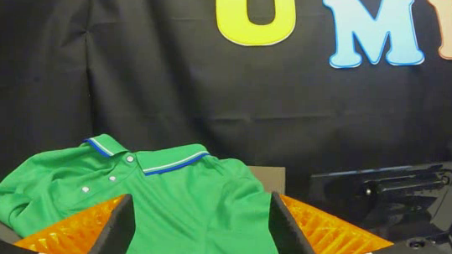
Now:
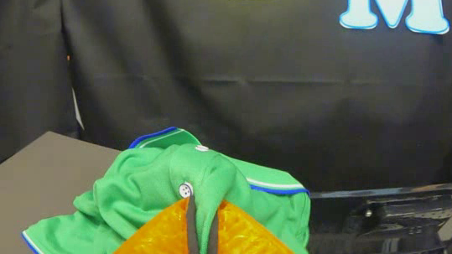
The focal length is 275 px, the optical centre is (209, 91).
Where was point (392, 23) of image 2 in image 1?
[374, 59]
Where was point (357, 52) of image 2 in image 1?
[346, 88]
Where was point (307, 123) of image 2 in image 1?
[306, 153]
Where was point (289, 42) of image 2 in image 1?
[287, 82]
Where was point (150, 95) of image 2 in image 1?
[164, 132]
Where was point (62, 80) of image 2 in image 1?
[82, 115]
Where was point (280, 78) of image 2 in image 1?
[281, 114]
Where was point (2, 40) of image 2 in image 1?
[31, 72]
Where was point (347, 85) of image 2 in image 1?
[339, 117]
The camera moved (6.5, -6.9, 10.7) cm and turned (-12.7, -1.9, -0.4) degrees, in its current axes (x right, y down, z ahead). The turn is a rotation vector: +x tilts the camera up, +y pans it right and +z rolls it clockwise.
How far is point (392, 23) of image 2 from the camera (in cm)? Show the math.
Same point in image 1: (374, 59)
Lens distortion: too large to triangulate
Depth by eye ≈ 65.3 cm
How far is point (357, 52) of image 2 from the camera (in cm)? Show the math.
Same point in image 1: (346, 88)
Lens distortion: too large to triangulate
Depth by eye ≈ 71.9 cm
